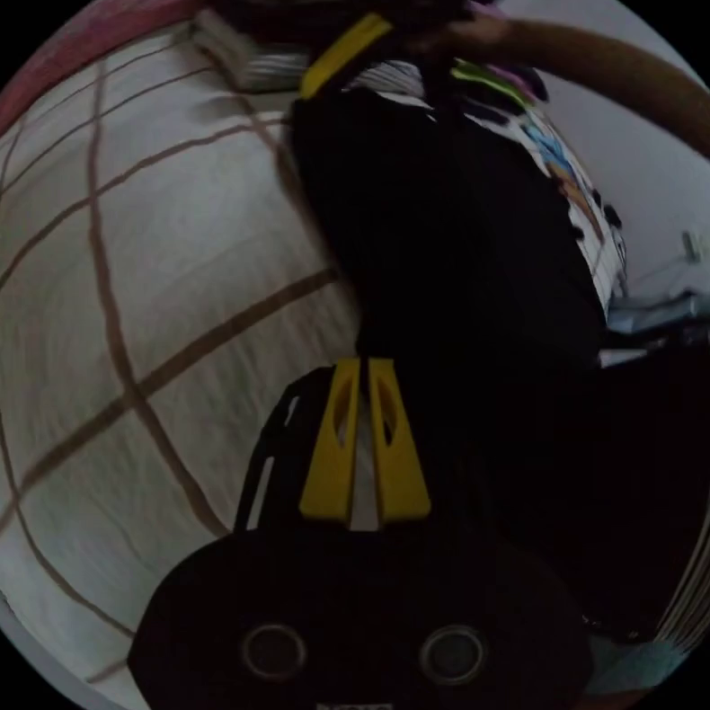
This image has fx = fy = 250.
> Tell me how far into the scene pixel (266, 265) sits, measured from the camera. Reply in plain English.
I'd say 204mm.
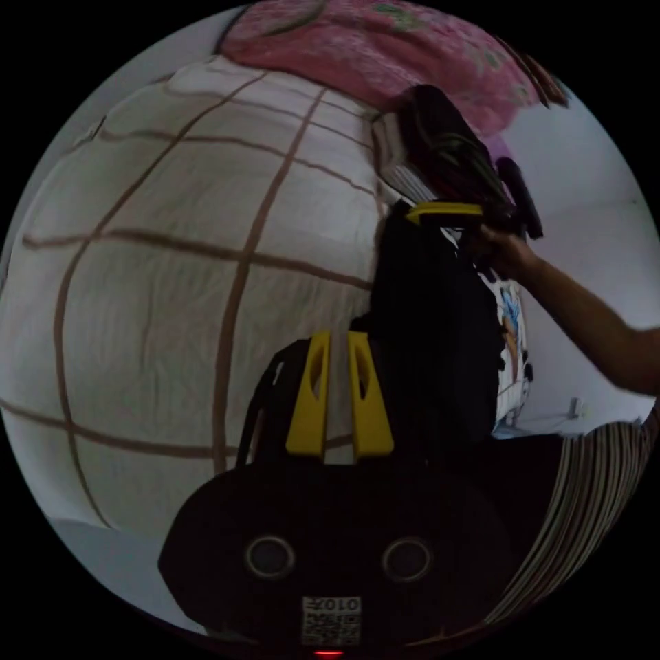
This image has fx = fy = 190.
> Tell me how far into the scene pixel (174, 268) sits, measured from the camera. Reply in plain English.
I'd say 156mm.
